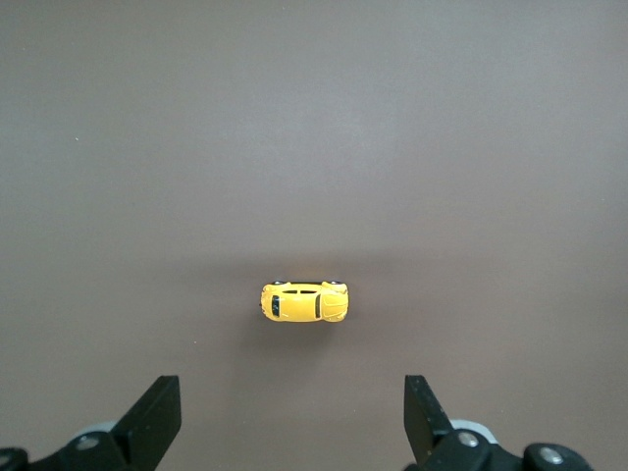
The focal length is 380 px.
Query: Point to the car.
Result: [304, 302]
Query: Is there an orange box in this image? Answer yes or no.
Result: no
